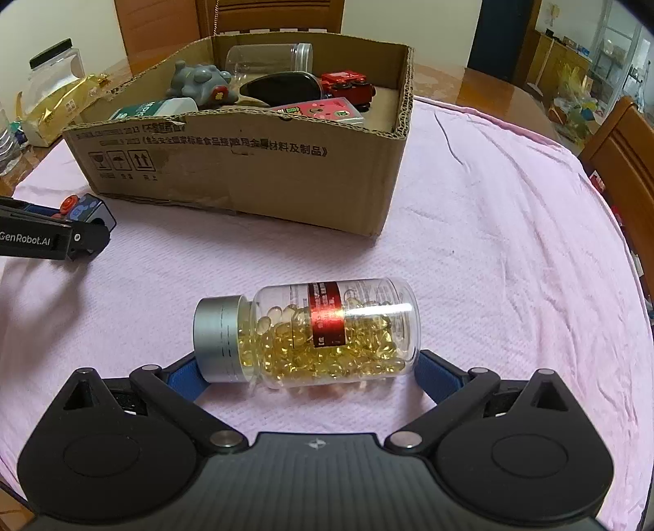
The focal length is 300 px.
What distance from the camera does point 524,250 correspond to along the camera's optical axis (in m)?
0.188

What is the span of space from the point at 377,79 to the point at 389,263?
10.09 inches

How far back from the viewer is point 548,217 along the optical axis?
206 mm

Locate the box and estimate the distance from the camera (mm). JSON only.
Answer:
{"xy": [245, 163], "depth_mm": 156}

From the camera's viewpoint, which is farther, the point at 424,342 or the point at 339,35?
the point at 339,35

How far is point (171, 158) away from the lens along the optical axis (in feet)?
0.538

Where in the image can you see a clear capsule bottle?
[319,334]

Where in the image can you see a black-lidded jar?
[53, 65]

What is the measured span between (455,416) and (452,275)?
131 millimetres

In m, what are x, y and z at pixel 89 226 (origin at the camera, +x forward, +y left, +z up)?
(0.146, 0.138, 0.033)

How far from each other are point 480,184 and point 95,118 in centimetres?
33.7

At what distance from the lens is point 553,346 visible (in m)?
0.148

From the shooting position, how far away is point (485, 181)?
0.228 m

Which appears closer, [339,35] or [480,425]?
[480,425]

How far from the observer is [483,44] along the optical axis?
2285 mm

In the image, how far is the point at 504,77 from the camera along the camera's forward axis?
2532 mm

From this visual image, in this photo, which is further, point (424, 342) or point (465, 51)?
point (465, 51)

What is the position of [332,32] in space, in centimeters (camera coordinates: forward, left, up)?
(60.9, -4.4, 66.1)

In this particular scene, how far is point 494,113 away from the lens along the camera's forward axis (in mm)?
318

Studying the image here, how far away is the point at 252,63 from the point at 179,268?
243 millimetres
